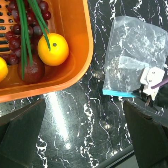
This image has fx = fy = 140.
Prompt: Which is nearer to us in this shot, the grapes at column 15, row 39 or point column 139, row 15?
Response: The grapes at column 15, row 39.

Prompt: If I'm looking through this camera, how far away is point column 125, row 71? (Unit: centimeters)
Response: 47.4 centimeters.

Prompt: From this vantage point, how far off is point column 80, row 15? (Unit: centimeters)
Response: 23.6 centimeters.

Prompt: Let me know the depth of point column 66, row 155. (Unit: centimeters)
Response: 38.5 centimeters.

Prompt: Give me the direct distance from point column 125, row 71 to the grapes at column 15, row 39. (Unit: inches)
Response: 13.7 inches.

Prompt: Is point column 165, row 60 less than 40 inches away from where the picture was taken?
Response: Yep.

